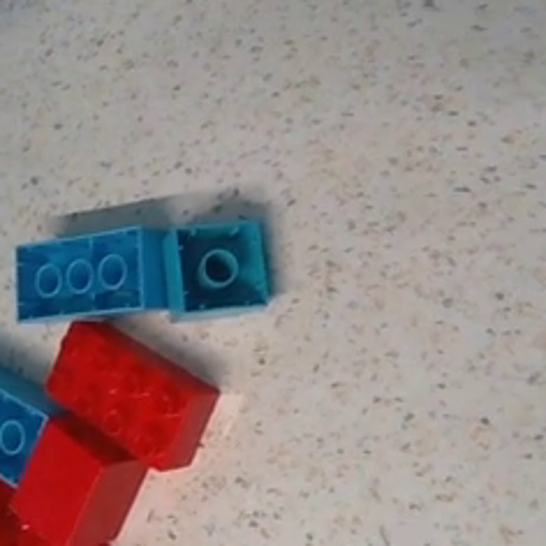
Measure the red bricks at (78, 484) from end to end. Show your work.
True span ≈ 4.3 cm
Edge pixels: (48, 544), (102, 437)
Span in the image = √((102 - 48)² + (544 - 437)²) = 120 px
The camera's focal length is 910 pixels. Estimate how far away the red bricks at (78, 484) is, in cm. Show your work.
Distance from the camera = focal length · true span / span in the image = 910 · 4.3 / 120 = 32.6 cm
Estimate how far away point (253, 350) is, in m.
0.336
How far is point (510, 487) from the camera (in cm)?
28.5
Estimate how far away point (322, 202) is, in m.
0.331
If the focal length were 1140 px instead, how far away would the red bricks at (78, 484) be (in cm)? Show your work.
Distance from the camera = focal length · true span / span in the image = 1140 · 4.3 / 120 = 40.9 cm
